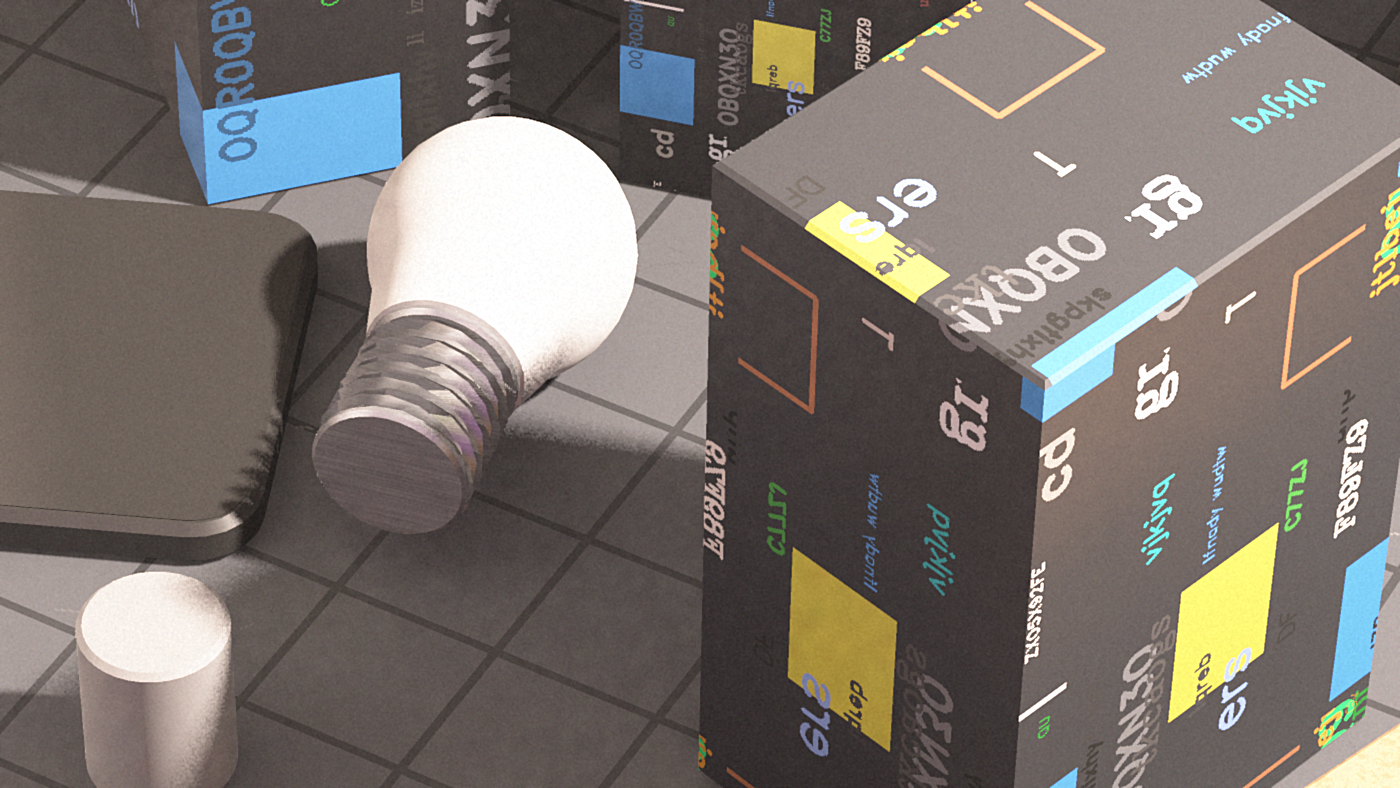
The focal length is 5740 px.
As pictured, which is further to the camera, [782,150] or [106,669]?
[106,669]

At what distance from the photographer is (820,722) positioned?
81.9 centimetres

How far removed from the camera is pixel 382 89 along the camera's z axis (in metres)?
0.94

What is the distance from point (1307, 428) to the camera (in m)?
0.80

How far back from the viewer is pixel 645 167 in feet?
3.10

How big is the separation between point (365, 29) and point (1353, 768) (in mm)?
236

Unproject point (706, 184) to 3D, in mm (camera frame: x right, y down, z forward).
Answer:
(1, -34, 943)

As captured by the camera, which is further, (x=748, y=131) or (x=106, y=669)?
(x=748, y=131)

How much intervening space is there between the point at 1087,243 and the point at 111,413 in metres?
0.20

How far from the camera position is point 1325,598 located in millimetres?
830

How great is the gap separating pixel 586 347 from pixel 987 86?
133 mm

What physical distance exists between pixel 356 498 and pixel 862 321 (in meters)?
0.14

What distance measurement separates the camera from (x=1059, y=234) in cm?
76.0

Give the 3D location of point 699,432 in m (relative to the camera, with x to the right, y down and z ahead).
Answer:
(0.000, 0.006, 0.905)

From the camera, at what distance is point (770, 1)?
0.91m

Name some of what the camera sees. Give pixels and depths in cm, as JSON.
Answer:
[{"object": "bulb", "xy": [471, 312], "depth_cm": 87.5}]

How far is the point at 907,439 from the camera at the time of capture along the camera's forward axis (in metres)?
0.77

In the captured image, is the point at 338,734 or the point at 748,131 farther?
the point at 748,131
